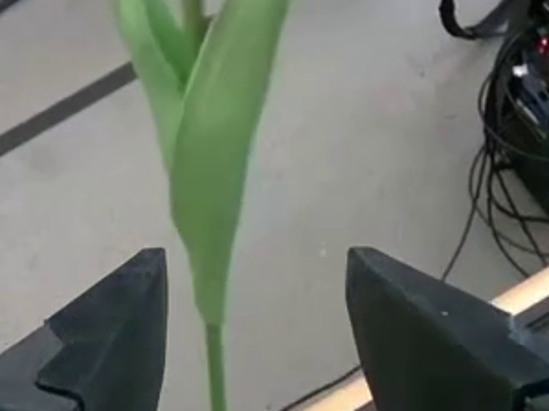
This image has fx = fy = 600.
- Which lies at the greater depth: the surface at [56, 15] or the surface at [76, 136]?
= surface at [56, 15]
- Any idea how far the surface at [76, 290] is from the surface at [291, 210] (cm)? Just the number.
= 52
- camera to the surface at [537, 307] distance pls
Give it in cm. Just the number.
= 31
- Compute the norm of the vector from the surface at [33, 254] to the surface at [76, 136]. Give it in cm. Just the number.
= 34
